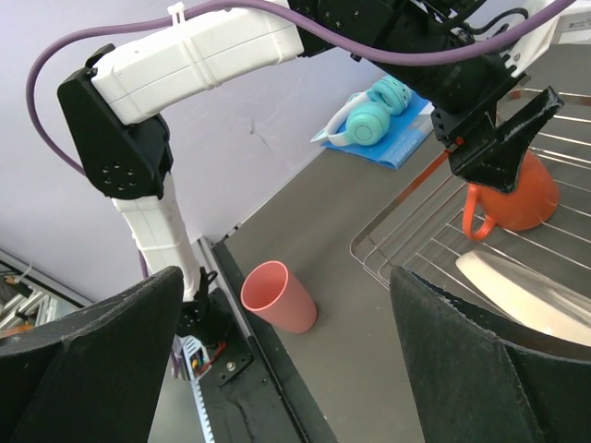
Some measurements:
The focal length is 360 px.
Where, left or right, would the orange mug be in a left-right mirrored copy of the picture?
Answer:
Left
If I push the orange mug from its right side, will it move toward the centre or away from the centre of the photo?
Answer:
Toward the centre
